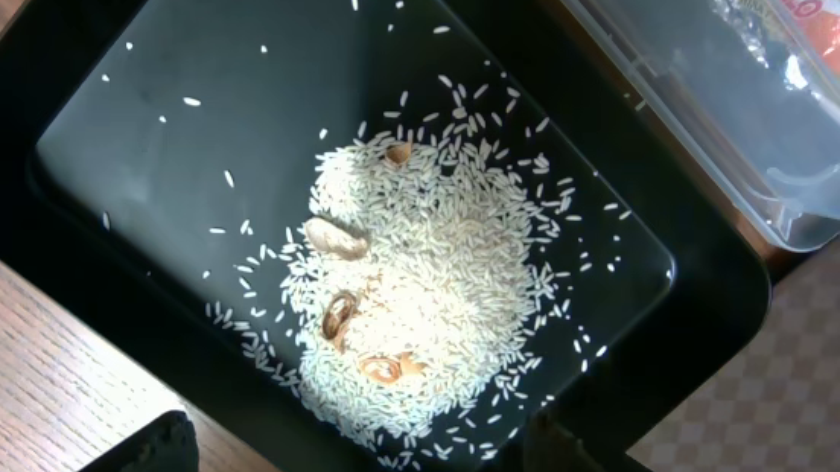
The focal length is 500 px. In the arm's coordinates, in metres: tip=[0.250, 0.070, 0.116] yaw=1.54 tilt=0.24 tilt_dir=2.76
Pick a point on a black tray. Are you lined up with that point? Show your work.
Black tray: pixel (676, 326)
Spot straight below the gripper: (331, 275)
Error right in the picture: about 0.155 m
Error up in the picture: about -0.022 m
Picture right, in the arm's axes = (cos(yaw), sin(yaw)) = (cos(1.54), sin(1.54)) = (0.031, 1.000)
Picture up, in the arm's axes = (-sin(yaw), cos(yaw)) = (-1.000, 0.031)
Move = error right * picture right + error up * picture up = 0.155 * (0.031, 1.000) + (-0.022) * (-1.000, 0.031) = (0.027, 0.154) m
New position = tip + move = (0.250, 0.070) + (0.027, 0.154) = (0.277, 0.224) m
Distance to move = sqrt(0.027^2 + 0.154^2) = 0.156 m
Lined up (within 0.02 m)? 0.156 >= 0.02, so no
